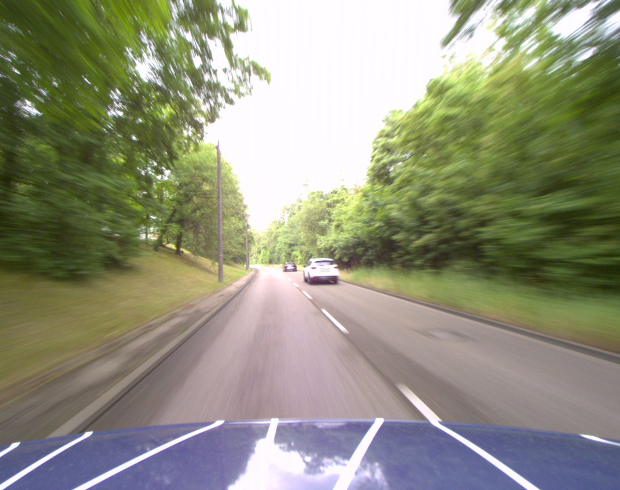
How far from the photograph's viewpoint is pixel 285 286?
19818 millimetres

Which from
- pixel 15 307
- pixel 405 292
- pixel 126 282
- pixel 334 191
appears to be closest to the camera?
pixel 15 307

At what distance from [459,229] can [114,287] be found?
11.8m

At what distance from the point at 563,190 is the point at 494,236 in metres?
2.71

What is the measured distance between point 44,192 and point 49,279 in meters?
2.83

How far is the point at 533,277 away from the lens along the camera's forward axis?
850 cm

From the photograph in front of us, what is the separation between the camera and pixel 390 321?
8470mm

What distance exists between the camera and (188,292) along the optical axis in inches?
535

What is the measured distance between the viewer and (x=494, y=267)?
1051 centimetres

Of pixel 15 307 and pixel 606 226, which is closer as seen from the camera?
pixel 15 307

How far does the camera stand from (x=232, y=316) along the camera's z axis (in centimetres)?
942

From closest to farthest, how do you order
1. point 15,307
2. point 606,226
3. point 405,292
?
point 15,307, point 606,226, point 405,292

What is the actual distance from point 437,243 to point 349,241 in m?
10.7

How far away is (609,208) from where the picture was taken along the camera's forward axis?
6902mm

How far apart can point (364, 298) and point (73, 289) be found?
1039 cm

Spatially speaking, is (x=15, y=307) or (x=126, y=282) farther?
(x=126, y=282)

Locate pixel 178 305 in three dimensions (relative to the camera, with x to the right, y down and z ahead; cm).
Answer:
(-453, 205, 1007)

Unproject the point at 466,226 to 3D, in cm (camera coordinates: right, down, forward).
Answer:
(483, -53, 1046)

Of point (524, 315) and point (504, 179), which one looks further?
point (504, 179)

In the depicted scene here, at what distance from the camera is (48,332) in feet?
17.0

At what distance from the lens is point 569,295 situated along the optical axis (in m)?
7.24

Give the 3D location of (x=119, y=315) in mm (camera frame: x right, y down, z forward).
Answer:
(-4886, 1793, 7305)

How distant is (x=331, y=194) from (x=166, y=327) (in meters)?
29.3
